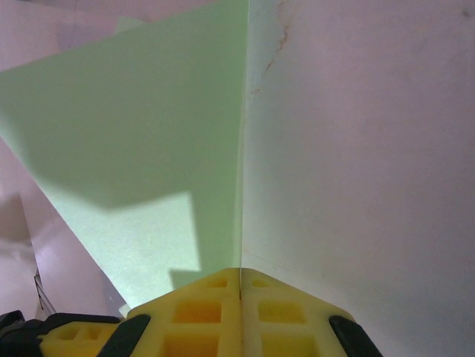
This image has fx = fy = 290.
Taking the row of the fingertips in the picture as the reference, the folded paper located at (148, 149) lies above it.
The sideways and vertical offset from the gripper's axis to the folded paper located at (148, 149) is 42 mm left and 24 mm up.
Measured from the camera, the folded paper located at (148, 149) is 135 mm away.
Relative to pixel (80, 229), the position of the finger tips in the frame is lower.
